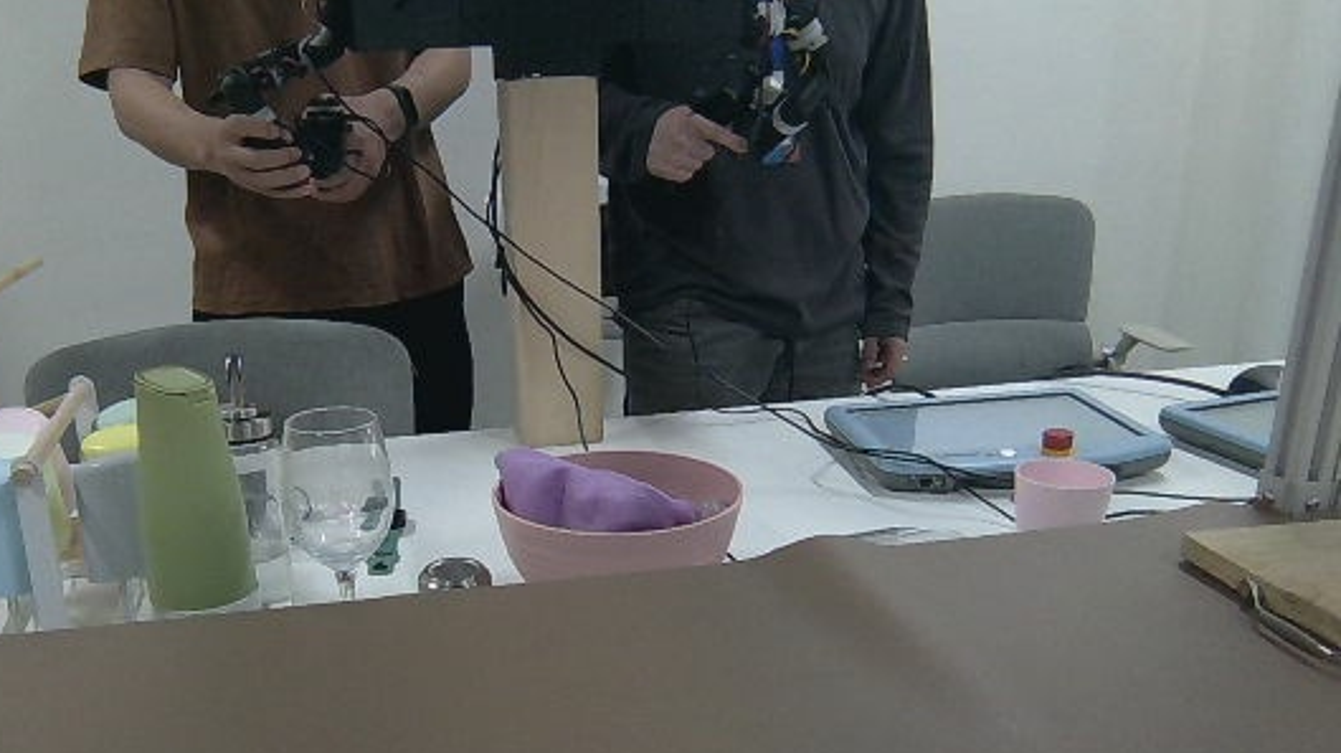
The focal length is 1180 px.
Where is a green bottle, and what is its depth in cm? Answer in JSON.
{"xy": [193, 523], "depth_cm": 74.5}
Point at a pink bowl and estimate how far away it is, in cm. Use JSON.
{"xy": [548, 551], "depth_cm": 85.1}
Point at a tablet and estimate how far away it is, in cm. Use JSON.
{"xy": [972, 437], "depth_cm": 122.4}
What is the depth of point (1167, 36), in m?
2.677
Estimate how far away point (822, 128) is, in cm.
160.9
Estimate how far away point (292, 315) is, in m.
1.629
